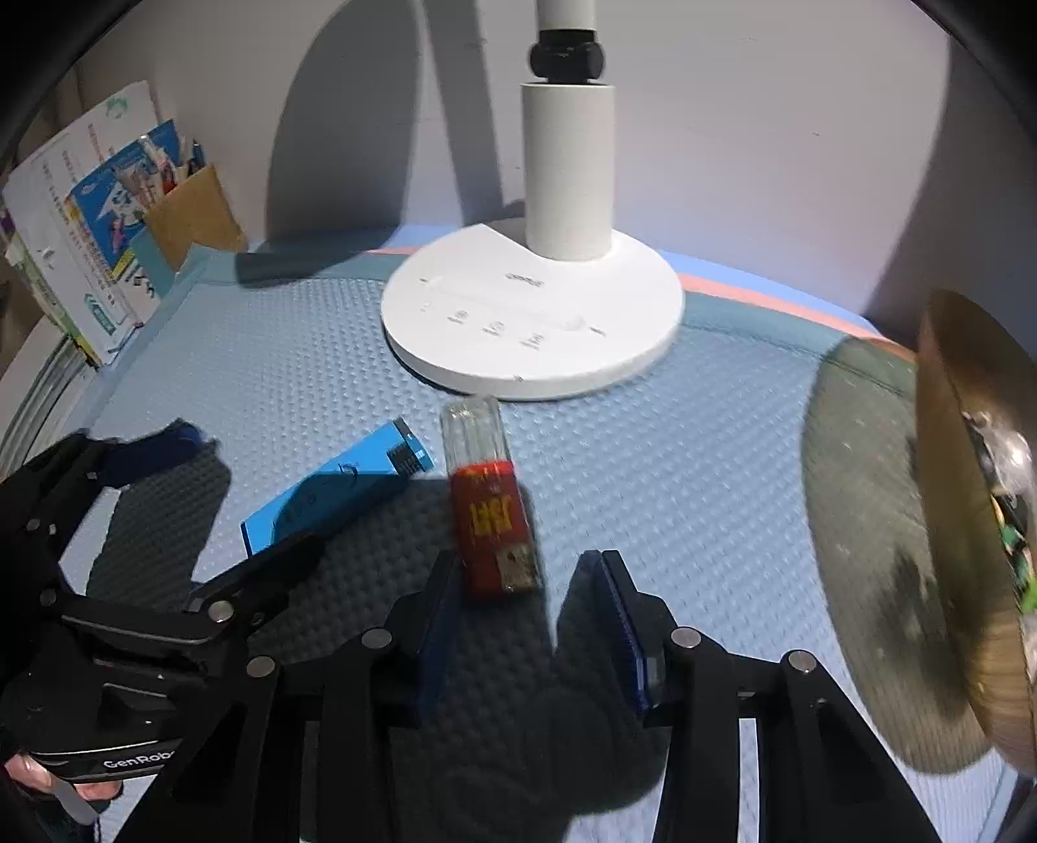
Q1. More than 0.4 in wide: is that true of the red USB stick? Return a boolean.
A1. True

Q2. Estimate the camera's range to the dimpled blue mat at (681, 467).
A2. 6 in

